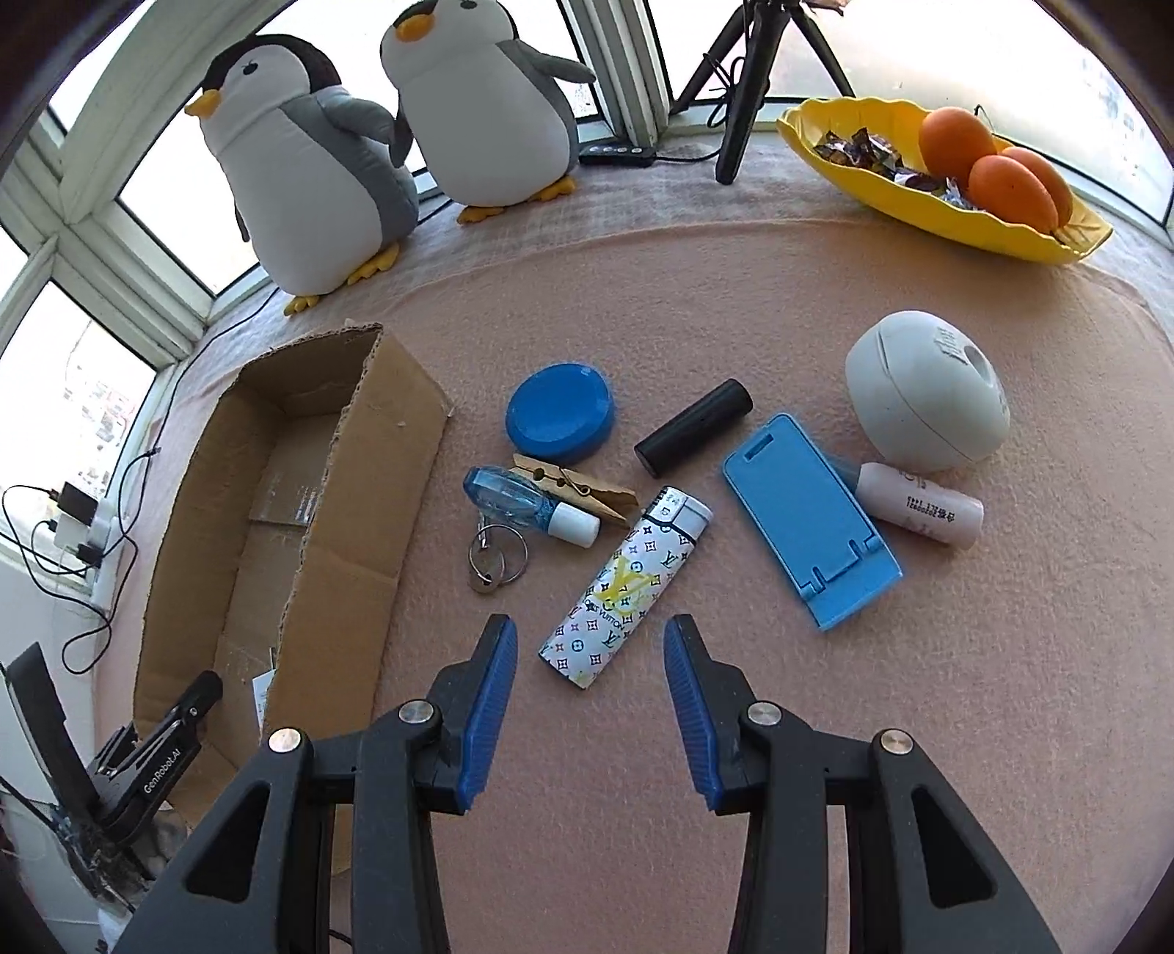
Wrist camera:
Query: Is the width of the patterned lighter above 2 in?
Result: No
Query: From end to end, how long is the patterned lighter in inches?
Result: 3.2 in end to end.
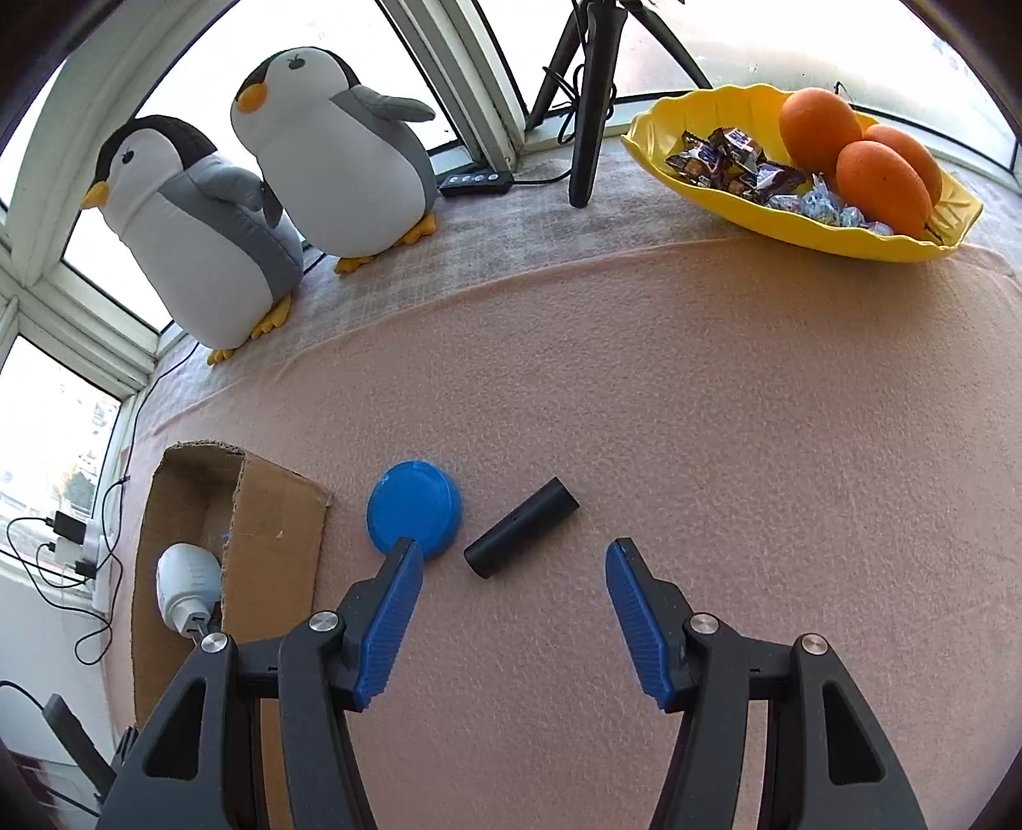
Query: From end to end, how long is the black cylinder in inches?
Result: 2.0 in end to end.
